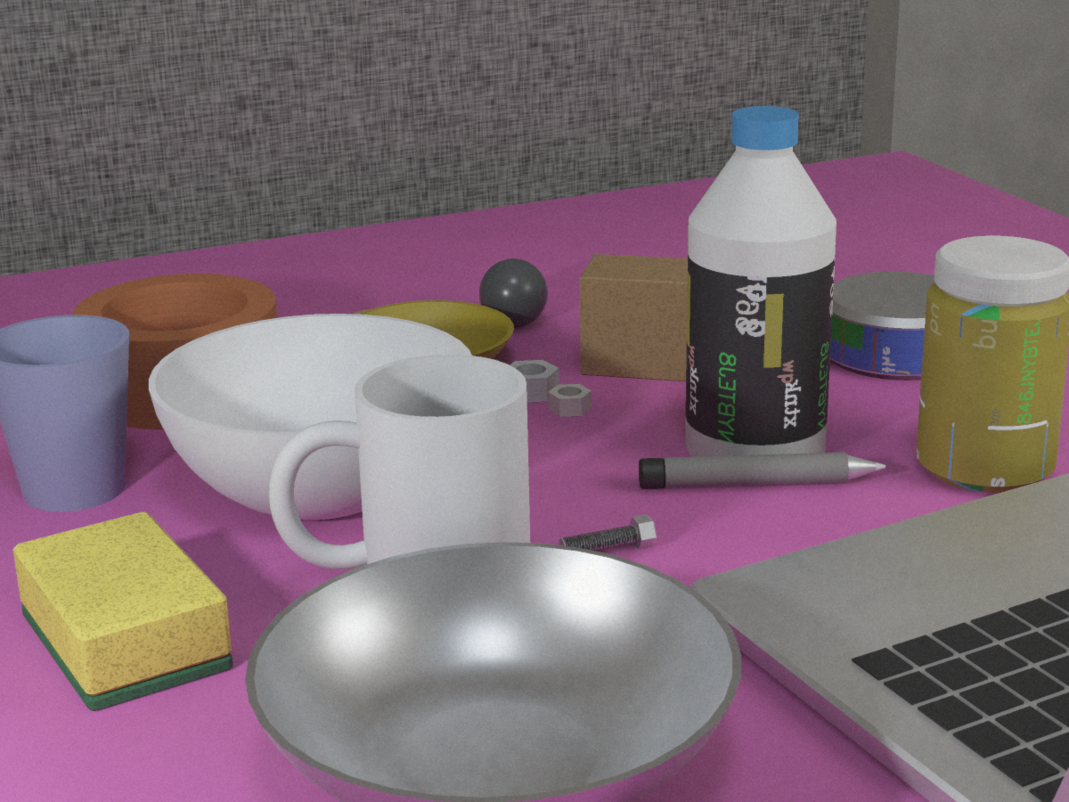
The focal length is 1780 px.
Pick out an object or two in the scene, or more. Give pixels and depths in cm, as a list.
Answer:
- bolt (616, 536): 76.8 cm
- jar (994, 363): 78.7 cm

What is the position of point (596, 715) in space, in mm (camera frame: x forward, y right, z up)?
(645, 22, -114)

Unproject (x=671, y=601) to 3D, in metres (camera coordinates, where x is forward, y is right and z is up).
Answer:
(0.652, 0.050, -0.073)

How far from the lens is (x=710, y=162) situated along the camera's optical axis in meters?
1.400

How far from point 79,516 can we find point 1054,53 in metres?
1.664

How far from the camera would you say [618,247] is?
116.5cm

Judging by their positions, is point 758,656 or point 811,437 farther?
point 811,437

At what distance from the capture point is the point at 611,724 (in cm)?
63.9

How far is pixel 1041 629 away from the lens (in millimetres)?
680

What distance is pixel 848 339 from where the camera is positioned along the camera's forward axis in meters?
0.947

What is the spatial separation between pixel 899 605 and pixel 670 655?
11.0 cm

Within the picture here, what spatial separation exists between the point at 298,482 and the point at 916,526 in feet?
0.871

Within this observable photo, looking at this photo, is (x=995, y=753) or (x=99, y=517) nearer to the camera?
(x=995, y=753)

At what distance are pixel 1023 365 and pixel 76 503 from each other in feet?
1.422

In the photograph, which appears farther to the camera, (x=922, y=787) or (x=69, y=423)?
(x=69, y=423)

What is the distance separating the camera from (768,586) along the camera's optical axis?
0.715 meters

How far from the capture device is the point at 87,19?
1.175m

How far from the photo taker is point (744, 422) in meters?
0.832
